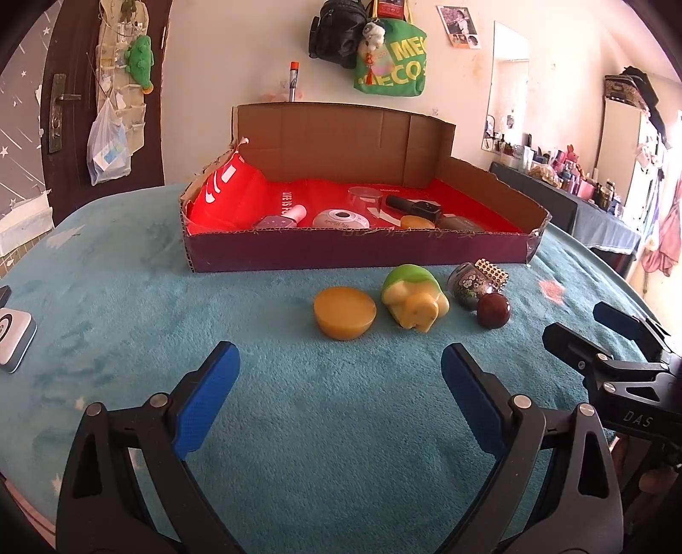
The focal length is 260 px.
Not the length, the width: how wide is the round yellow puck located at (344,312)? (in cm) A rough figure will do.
4 cm
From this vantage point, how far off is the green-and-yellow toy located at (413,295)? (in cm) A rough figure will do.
15 cm
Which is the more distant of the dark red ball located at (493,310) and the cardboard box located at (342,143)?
the cardboard box
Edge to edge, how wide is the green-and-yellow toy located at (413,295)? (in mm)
35 mm
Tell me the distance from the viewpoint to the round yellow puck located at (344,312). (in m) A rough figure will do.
0.15 m
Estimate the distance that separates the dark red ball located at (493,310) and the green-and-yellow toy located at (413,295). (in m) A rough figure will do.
0.07 m
